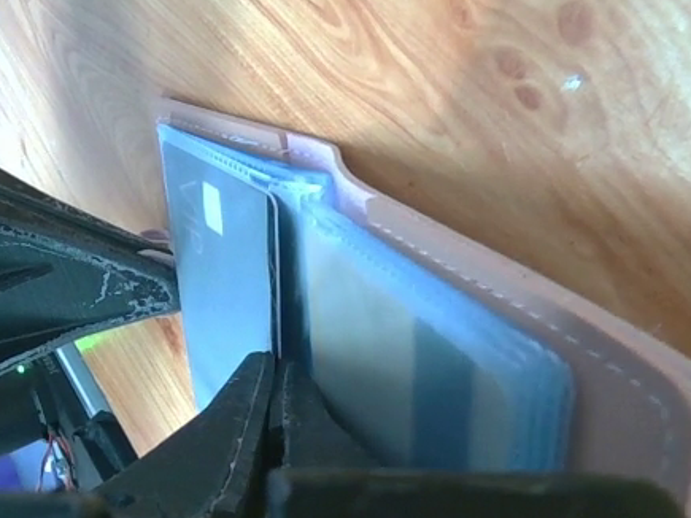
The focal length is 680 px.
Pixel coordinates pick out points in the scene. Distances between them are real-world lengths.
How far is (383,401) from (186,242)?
0.079m

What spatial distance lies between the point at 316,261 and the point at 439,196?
0.089ft

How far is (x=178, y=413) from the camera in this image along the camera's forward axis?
0.250 metres

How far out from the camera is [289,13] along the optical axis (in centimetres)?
12.9

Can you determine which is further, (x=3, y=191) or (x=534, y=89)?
(x=3, y=191)

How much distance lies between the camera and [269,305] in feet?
0.486

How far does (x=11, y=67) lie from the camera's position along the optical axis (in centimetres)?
27.7

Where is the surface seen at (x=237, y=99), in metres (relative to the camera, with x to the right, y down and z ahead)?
(-0.024, -0.035, 0.152)

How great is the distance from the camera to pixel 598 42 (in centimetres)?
8.6

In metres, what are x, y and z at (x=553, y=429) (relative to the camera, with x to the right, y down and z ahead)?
(0.028, 0.023, 0.094)

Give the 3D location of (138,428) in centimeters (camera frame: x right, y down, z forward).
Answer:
(-9.3, 7.6, 29.8)

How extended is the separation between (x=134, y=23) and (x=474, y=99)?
4.47 inches

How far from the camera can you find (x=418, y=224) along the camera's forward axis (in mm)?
114

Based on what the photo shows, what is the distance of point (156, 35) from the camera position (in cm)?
17.1

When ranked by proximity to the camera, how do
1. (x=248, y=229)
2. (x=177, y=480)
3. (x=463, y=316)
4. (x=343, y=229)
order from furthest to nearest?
1. (x=248, y=229)
2. (x=343, y=229)
3. (x=463, y=316)
4. (x=177, y=480)

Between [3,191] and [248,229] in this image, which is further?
[3,191]

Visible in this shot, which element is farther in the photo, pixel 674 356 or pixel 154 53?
pixel 154 53

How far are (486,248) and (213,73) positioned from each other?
0.082 meters

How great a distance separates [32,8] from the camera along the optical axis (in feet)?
0.767

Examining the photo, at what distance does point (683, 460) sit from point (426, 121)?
6.1 cm

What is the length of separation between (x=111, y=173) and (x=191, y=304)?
0.068 meters

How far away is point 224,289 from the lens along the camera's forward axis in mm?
164

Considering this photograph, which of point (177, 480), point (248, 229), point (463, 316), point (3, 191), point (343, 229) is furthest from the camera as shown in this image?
point (3, 191)
